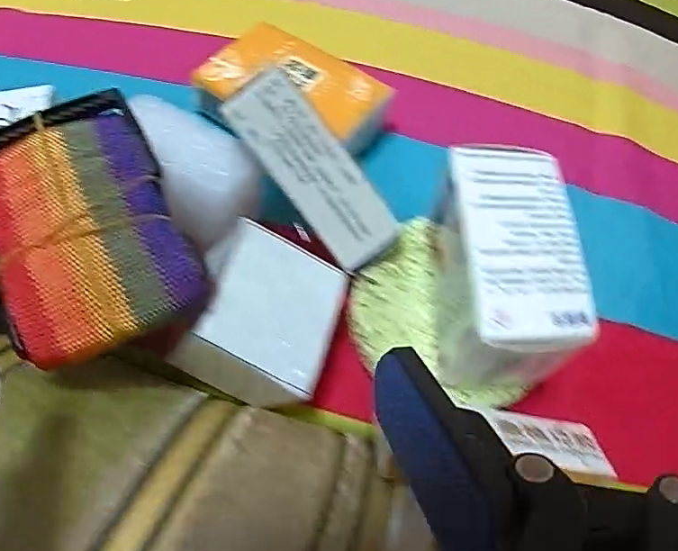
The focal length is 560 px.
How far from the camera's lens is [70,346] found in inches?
5.12

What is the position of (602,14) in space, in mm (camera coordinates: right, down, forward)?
(194, -164, 324)

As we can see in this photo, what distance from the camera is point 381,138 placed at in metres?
0.25

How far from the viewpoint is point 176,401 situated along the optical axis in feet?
0.53

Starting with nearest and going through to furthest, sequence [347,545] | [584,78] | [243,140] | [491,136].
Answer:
[347,545] → [243,140] → [491,136] → [584,78]

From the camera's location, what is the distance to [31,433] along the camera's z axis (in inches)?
5.01

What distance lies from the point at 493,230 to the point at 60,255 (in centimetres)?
12.3

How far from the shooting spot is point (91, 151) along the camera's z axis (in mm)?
147

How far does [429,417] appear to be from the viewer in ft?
0.31

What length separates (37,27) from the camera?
269mm

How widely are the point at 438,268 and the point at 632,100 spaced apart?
19.3cm

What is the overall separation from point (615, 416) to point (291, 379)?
134mm

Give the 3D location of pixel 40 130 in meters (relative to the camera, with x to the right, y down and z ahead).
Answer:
(-0.090, -0.043, 0.147)

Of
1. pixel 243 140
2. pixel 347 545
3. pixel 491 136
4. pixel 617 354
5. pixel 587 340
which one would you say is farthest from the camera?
pixel 491 136

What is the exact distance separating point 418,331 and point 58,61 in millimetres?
232

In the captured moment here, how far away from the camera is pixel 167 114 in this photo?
185 millimetres

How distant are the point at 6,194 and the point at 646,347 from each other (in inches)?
9.72

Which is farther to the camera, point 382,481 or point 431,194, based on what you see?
point 431,194

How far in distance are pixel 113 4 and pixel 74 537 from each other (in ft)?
0.96

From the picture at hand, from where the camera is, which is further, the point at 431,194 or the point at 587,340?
the point at 431,194

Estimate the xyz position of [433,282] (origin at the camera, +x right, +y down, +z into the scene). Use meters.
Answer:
(0.034, 0.003, 0.199)

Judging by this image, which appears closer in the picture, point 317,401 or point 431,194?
point 317,401

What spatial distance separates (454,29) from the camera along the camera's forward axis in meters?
0.29
